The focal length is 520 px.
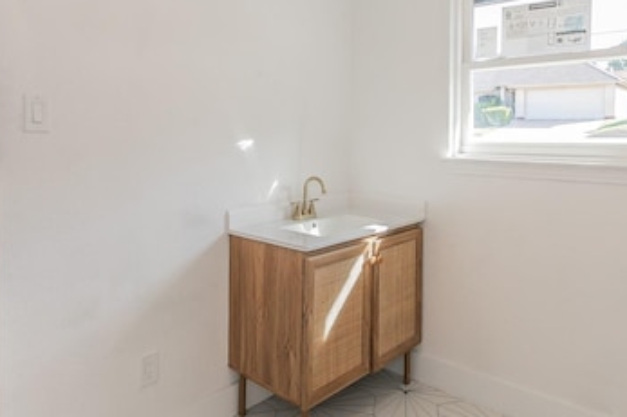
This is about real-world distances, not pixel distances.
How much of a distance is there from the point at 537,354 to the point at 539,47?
1.38 meters

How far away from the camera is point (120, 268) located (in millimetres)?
1976

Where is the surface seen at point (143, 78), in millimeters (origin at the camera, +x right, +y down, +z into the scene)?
(-666, -509, 1949)

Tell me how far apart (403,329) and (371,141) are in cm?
100

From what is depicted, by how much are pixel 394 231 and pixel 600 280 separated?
33.7 inches

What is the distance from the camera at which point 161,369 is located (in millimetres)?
2185

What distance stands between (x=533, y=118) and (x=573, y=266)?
680 mm

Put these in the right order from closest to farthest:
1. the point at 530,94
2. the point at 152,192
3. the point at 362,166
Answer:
the point at 152,192, the point at 530,94, the point at 362,166

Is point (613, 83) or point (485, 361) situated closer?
point (613, 83)

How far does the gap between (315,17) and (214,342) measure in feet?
5.57

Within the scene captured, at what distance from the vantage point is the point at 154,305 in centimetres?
212

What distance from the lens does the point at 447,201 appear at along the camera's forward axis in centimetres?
270

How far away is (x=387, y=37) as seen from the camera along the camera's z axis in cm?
279

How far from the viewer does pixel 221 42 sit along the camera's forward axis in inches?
87.4

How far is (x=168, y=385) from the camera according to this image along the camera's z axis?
2.22 meters

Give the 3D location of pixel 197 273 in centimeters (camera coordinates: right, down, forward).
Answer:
(-51, 27, 228)

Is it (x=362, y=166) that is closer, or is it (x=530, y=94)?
(x=530, y=94)

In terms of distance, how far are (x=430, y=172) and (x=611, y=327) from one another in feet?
3.25

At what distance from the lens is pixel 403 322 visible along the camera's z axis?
273 cm

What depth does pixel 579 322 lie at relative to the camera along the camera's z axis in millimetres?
2387

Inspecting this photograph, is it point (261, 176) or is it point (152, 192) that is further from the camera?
point (261, 176)

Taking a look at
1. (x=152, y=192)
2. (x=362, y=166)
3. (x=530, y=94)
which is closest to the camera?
(x=152, y=192)

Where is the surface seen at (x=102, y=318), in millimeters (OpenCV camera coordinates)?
(-783, 397, 1940)
